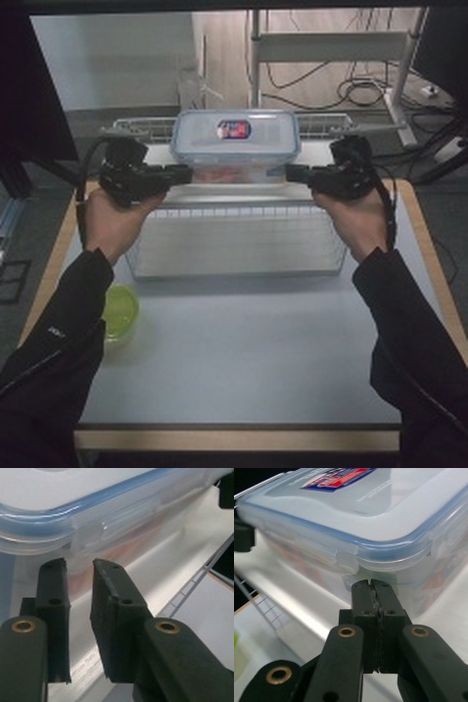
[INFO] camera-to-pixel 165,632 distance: 2.7 inches
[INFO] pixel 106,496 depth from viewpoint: 3.9 inches
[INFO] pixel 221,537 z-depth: 9.7 inches
